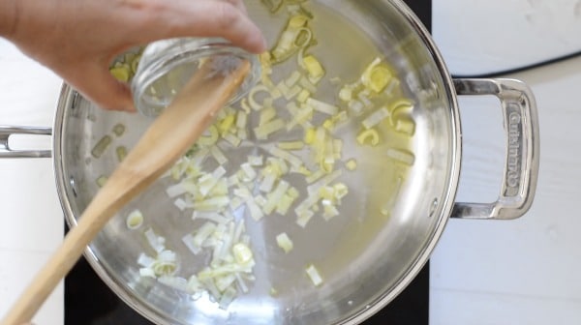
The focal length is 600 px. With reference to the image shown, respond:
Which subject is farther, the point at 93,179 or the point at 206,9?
the point at 93,179

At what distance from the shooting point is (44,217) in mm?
818

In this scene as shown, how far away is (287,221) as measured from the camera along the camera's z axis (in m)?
0.83

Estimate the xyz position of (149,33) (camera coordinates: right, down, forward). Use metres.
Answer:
(-0.13, -0.12, 0.55)

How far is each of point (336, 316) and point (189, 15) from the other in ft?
1.45

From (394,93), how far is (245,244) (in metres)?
0.29

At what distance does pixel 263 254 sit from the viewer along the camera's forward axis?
82cm

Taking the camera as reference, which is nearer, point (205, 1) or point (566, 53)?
point (205, 1)

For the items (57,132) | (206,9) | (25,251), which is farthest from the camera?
(25,251)

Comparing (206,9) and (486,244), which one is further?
(486,244)

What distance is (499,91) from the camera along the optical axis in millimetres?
661

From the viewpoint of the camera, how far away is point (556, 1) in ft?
2.60

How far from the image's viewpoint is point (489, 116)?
795 mm

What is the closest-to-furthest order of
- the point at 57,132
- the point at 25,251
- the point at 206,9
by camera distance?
the point at 206,9 < the point at 57,132 < the point at 25,251

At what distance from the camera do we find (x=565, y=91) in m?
0.79

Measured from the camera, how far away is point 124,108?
2.22 ft

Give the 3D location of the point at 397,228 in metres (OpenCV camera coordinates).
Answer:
(0.15, 0.09, 0.82)

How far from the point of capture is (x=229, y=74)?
0.61 meters

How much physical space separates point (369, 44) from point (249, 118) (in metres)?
0.19

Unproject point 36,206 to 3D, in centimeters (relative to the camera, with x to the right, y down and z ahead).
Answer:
(-35, 6, 82)

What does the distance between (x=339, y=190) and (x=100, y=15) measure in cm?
40

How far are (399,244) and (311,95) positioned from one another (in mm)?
234

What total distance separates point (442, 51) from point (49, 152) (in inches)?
20.3
